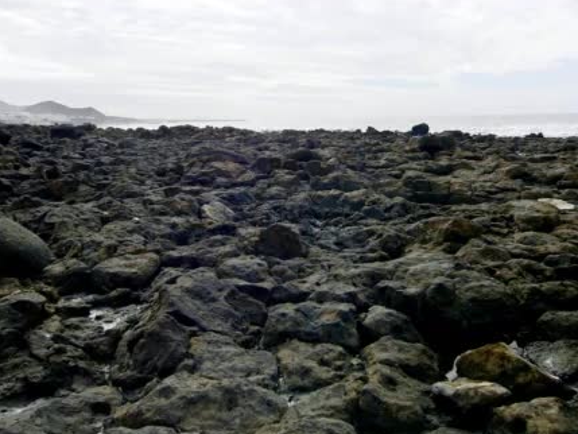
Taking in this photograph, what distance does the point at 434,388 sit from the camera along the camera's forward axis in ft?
12.5

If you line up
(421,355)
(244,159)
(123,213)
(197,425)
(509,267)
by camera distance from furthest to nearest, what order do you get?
(244,159)
(123,213)
(509,267)
(421,355)
(197,425)

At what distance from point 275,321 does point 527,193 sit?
6538 millimetres

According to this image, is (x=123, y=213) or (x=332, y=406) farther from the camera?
(x=123, y=213)

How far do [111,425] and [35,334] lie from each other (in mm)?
1603

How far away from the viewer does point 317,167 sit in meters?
13.4

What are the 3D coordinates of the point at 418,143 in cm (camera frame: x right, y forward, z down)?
(444, 1862, -252)

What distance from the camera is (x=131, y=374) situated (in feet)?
14.1

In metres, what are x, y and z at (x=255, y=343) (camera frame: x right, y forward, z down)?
(-0.31, 4.95, 1.16)

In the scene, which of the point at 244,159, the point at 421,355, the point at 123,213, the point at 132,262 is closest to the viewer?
the point at 421,355

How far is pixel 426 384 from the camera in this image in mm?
4023

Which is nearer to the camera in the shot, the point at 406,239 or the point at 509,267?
the point at 509,267

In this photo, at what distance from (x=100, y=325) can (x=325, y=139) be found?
19.6m

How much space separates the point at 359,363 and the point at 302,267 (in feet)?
7.43

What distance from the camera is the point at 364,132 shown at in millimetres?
30364

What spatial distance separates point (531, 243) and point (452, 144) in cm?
1180

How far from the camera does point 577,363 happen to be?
4.17 m

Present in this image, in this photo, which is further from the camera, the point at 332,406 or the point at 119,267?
the point at 119,267

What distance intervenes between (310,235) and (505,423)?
17.3 ft

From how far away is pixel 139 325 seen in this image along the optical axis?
5.00 m

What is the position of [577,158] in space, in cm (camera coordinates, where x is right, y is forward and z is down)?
(751, 1422, -153)

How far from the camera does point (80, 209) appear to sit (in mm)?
8927

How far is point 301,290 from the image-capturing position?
575 centimetres
